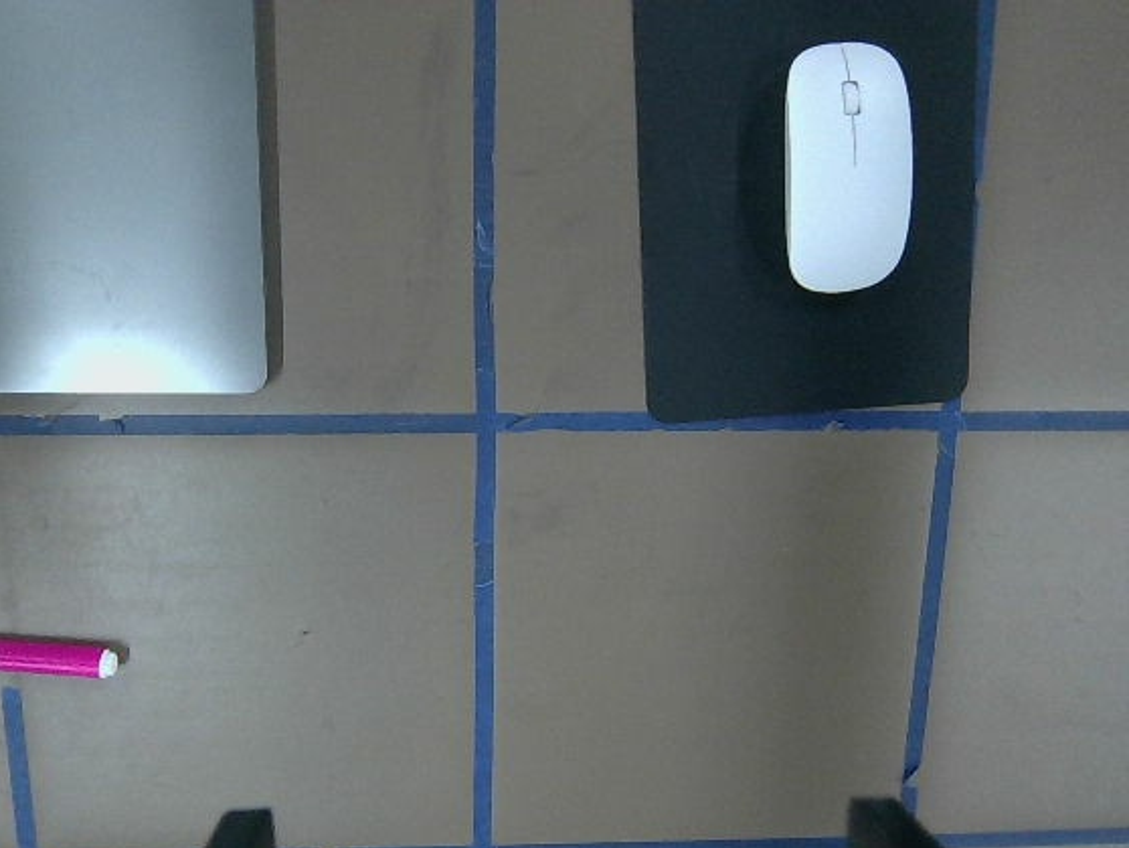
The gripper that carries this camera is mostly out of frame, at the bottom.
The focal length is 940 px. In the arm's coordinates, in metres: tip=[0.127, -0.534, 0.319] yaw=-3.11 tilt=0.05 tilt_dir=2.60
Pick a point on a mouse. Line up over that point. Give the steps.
Mouse: at (848, 140)
Where the gripper would land: (484, 512)
Offset right in the picture ~ 0.166 m
Offset up in the picture ~ 0.171 m
Picture right, in the arm's axes = (cos(yaw), sin(yaw)) = (cos(-3.11), sin(-3.11)) = (-1.000, -0.032)
Picture up, in the arm's axes = (-sin(yaw), cos(yaw)) = (0.032, -1.000)
Move = offset right * picture right + offset up * picture up = 0.166 * (-1.000, -0.032) + 0.171 * (0.032, -1.000) = (-0.161, -0.176) m
New position = tip + move = (0.127, -0.534) + (-0.161, -0.176) = (-0.034, -0.710) m
Length of the move = sqrt((-0.161)**2 + (-0.176)**2) = 0.239 m
Lined up before moving (within 0.02 m)? 0.239 >= 0.02, so no
